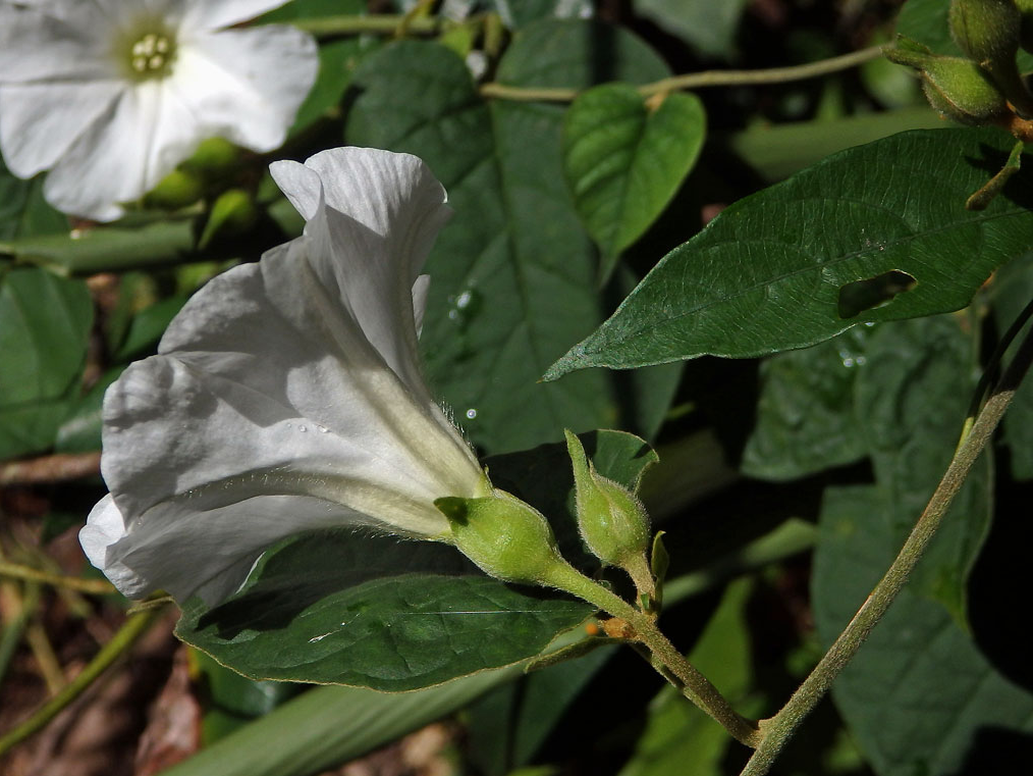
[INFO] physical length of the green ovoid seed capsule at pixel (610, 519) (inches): 0.8
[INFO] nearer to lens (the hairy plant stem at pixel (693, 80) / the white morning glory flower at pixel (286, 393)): white morning glory flower
